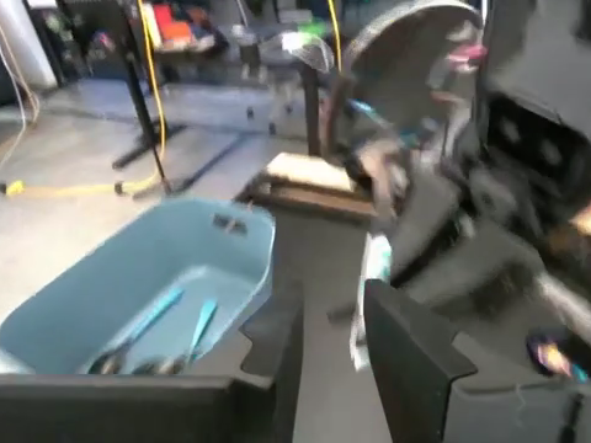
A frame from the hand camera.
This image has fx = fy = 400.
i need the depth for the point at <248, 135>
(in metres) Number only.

3.140

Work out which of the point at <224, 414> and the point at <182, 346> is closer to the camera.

point at <224, 414>

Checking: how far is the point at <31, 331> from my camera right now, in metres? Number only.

0.395

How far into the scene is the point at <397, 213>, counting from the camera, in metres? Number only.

0.197

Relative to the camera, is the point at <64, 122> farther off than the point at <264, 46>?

yes

